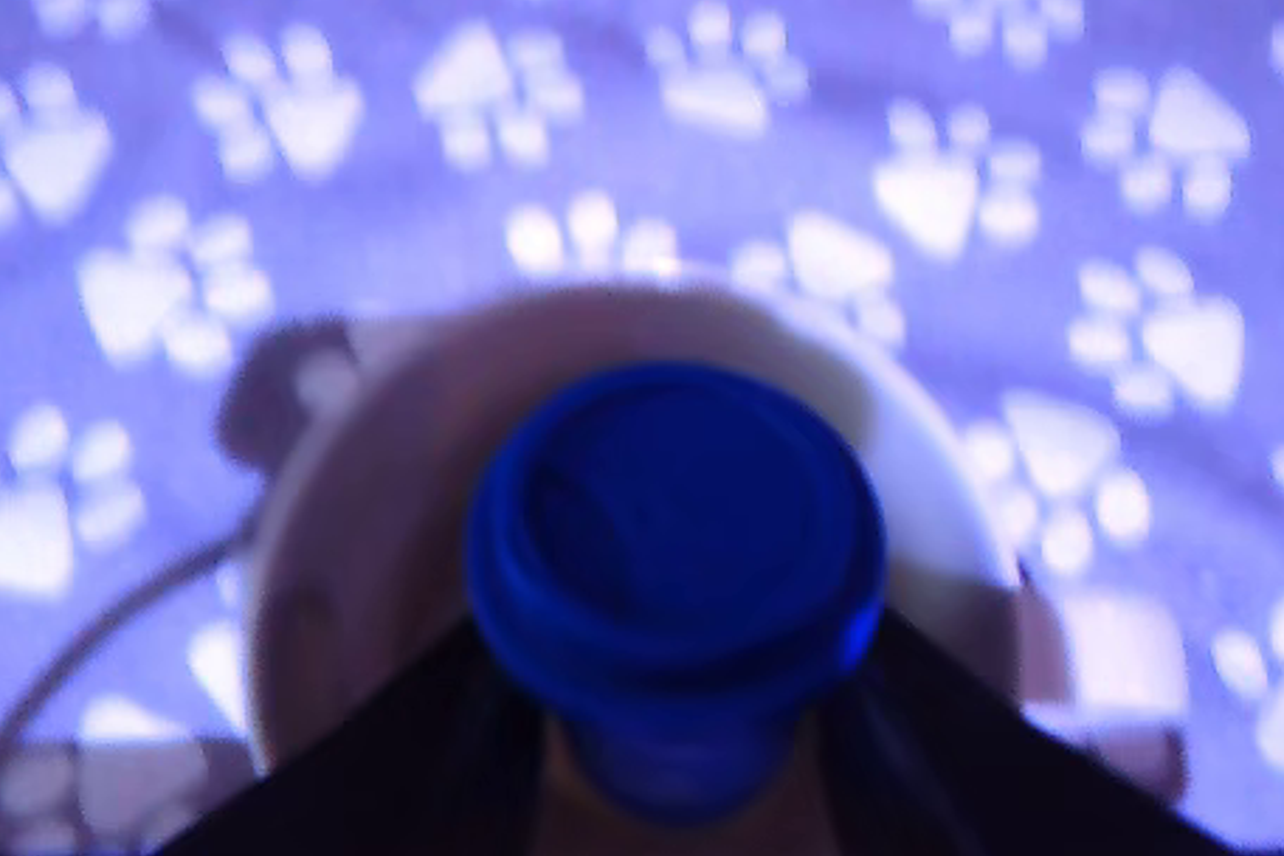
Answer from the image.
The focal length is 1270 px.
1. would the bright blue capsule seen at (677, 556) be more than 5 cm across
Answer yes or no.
No.
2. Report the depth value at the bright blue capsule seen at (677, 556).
9.3 cm.
